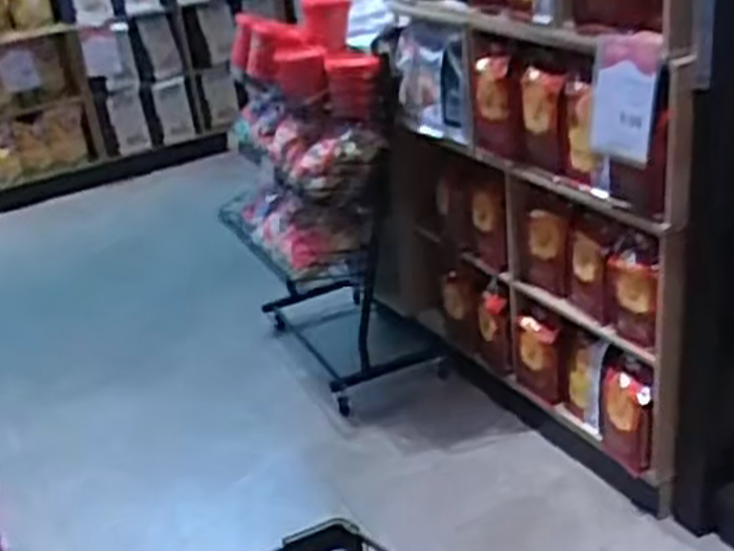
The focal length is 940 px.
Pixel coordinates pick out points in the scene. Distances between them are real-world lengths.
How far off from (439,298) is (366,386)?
13.71 inches

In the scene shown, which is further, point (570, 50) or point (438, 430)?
point (438, 430)

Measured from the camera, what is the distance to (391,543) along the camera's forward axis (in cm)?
219.6

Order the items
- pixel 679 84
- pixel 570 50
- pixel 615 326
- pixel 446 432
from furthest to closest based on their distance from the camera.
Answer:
pixel 446 432
pixel 615 326
pixel 570 50
pixel 679 84

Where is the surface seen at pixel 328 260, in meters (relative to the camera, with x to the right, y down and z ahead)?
(-0.105, -0.039, 2.643)

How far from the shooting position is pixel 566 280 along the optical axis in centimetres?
217.6

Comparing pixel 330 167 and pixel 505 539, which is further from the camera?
pixel 330 167

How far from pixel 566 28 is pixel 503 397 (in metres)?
1.180

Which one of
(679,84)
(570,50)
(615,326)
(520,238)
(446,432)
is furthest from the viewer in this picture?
(446,432)

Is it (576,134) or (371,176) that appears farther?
(371,176)

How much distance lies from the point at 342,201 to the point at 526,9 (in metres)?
0.785

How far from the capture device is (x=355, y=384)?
9.360ft

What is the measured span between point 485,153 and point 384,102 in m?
0.428

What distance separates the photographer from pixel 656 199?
1.791 meters

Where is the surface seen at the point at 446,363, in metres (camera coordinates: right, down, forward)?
(0.244, 0.269, 2.846)

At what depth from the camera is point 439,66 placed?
235.7cm

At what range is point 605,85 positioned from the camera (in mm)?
1783

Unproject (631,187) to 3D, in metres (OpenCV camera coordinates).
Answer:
(0.513, -0.170, 1.822)

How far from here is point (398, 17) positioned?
8.101ft

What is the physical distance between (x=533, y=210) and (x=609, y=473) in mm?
685

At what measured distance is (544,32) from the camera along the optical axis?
6.230ft

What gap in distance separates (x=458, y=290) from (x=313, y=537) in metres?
1.630

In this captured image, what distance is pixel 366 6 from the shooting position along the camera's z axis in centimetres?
268.9
